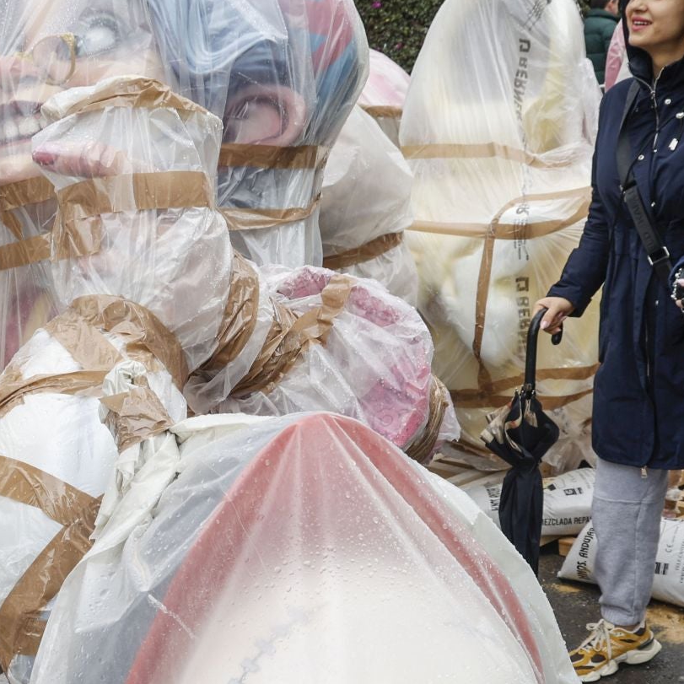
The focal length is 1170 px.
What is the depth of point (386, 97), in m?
4.742
